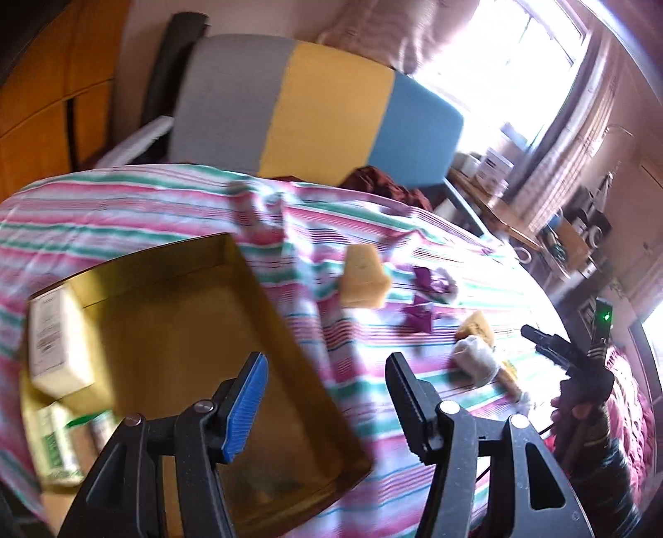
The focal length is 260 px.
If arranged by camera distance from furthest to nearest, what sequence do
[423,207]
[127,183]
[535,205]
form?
[535,205]
[423,207]
[127,183]

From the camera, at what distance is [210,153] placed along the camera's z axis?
0.77 metres

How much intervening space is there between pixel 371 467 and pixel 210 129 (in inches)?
39.44

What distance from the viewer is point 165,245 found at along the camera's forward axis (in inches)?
9.03

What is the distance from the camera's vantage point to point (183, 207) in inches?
13.54

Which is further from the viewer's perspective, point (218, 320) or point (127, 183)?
point (127, 183)

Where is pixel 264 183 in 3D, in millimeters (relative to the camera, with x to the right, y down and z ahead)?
(-112, -193, 431)

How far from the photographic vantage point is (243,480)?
16.5 cm

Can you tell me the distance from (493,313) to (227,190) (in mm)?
571

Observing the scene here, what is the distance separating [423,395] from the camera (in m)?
0.08

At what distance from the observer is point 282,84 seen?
0.65m

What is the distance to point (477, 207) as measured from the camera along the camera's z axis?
1.01 meters

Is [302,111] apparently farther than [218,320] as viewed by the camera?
Yes

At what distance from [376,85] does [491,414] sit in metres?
1.01

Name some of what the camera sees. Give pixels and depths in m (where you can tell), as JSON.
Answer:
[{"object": "cluttered wooden side table", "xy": [493, 207], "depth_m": 1.002}, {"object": "cream box", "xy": [58, 344]}, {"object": "green-labelled packet", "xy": [58, 443]}, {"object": "gold tin tray", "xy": [262, 300], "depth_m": 0.243}, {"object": "bright window", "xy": [506, 62]}, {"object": "chair", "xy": [290, 108], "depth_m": 0.712}]

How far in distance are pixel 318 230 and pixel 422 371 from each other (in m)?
0.27

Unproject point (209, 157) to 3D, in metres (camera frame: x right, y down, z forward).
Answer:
(-0.430, -0.486, 0.777)

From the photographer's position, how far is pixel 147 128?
0.55 meters
